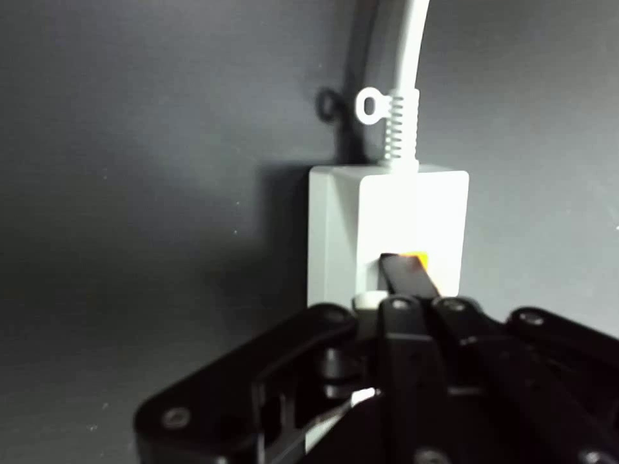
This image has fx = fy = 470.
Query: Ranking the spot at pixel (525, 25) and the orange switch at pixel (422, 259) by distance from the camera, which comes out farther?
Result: spot at pixel (525, 25)
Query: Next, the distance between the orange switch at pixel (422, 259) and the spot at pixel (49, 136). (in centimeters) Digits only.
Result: 13
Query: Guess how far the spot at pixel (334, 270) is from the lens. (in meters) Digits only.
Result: 0.18
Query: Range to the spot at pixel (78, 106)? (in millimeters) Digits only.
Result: 148
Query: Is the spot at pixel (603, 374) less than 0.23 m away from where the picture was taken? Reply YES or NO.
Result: YES.
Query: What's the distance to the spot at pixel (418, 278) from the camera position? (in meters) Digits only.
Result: 0.15
